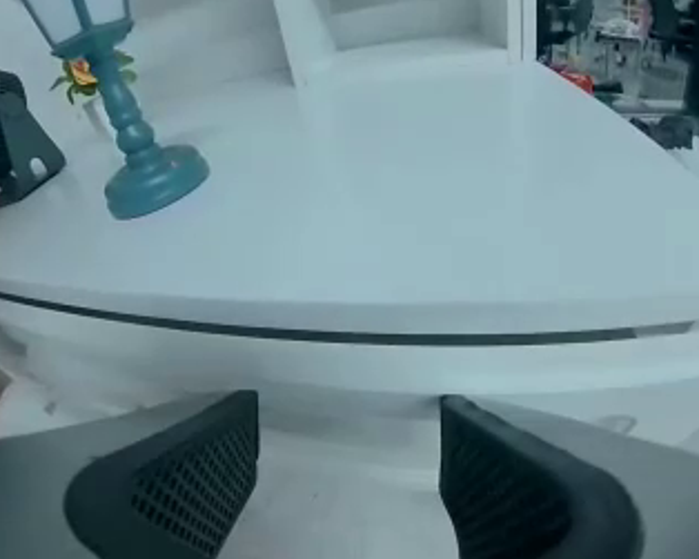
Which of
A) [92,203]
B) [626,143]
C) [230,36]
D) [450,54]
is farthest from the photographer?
[230,36]

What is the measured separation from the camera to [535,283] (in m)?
0.099

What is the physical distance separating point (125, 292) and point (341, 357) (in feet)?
0.326

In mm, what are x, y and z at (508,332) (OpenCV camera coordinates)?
(50, 18, 101)

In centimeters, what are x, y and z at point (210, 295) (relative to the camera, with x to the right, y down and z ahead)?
(-5.3, 0.7, 12.3)

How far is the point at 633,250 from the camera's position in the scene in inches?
3.89

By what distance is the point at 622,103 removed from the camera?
0.880m

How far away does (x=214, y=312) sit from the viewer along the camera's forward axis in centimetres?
11.8

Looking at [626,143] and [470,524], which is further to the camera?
[626,143]

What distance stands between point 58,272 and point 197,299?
0.114 m

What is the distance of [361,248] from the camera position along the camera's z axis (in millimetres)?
128

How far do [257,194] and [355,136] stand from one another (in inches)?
3.24

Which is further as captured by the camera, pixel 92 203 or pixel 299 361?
pixel 92 203

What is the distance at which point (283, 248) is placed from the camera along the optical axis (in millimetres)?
137

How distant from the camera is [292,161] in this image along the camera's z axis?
201 millimetres

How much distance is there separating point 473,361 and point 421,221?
5.8 centimetres

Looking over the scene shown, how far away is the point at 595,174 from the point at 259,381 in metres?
0.172

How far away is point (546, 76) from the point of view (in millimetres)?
260

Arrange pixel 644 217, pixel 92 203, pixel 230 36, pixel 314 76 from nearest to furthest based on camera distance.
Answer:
pixel 644 217, pixel 92 203, pixel 314 76, pixel 230 36

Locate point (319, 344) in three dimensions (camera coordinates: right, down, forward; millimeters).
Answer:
(-10, 23, 117)

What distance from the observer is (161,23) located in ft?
1.931

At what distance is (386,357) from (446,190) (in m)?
0.082

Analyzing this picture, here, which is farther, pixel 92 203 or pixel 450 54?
pixel 450 54
